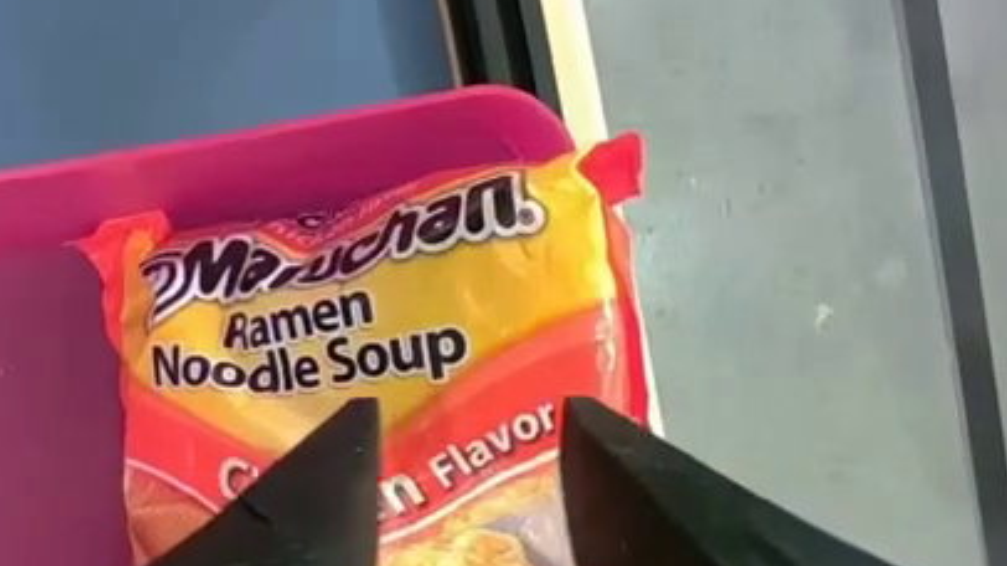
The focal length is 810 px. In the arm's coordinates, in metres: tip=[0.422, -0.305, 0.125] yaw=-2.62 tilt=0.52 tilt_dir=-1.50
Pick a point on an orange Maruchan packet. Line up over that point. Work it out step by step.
Orange Maruchan packet: at (435, 299)
Spot straight below the gripper: (438, 440)
Error right in the image: about 0.000 m
Error up in the image: about 0.023 m
Image right, in the arm's axes = (cos(yaw), sin(yaw)) = (cos(-2.62), sin(-2.62)) = (-0.867, -0.498)
Image up, in the arm's axes = (-sin(yaw), cos(yaw)) = (0.498, -0.867)
Move = error right * image right + error up * image up = 0.000 * (-0.867, -0.498) + 0.023 * (0.498, -0.867) = (0.011, -0.020) m
Goal = tip + move = (0.422, -0.305) + (0.011, -0.020) = (0.433, -0.325) m
Distance to move = sqrt(0.011^2 + (-0.020)^2) = 0.023 m
Lined up to begin with (within 0.02 m)? 0.023 >= 0.02, so no
